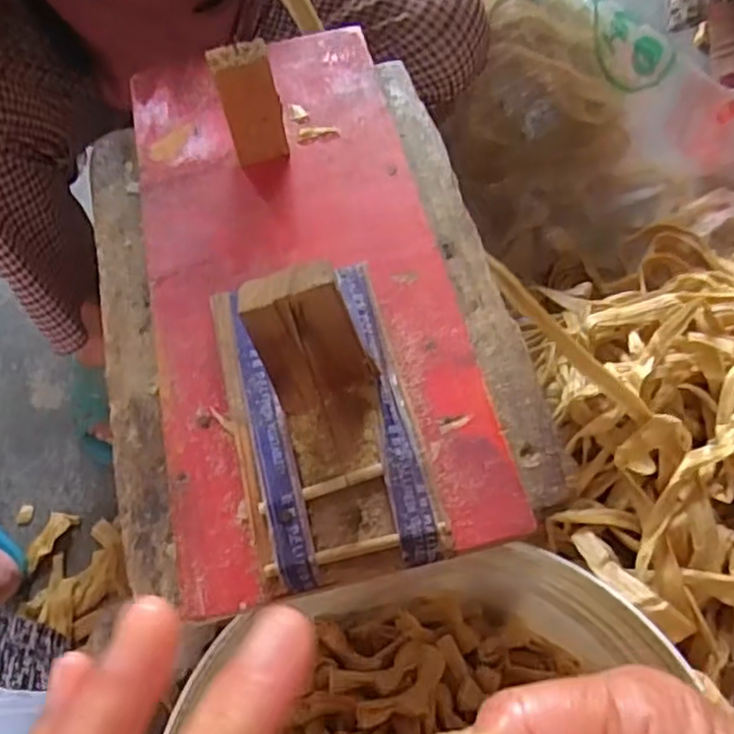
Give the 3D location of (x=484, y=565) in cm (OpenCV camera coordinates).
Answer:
(7.7, 12.9, 46.0)

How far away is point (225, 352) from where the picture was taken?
14.42 inches

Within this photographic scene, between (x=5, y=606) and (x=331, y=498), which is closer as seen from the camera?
(x=331, y=498)

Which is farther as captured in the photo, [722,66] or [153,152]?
[722,66]

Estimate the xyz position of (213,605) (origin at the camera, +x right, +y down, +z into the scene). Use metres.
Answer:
(-0.071, 0.110, 0.323)

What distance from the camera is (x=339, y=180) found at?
44.1 centimetres

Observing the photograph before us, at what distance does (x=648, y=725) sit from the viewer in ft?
0.571

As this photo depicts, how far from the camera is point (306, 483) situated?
326mm

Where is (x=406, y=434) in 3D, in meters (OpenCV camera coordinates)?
(0.019, 0.032, 0.331)

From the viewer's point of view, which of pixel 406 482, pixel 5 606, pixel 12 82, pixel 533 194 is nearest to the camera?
pixel 406 482

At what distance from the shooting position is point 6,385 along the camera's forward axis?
0.907 metres

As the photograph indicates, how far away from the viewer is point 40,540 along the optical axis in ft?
2.608

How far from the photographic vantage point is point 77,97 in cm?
66.1

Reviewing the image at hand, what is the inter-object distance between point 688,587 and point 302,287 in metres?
0.555

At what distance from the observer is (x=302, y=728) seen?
1.554 ft

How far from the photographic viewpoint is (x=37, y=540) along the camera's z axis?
79.5 cm

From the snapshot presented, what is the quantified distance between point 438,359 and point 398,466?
0.249 feet

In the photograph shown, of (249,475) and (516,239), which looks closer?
(249,475)

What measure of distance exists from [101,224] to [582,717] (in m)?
0.397

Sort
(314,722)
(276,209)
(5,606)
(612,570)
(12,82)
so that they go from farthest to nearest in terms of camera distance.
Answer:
(5,606) > (612,570) > (12,82) > (314,722) > (276,209)

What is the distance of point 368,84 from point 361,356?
0.239 meters

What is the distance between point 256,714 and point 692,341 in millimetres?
684

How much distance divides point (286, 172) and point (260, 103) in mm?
48
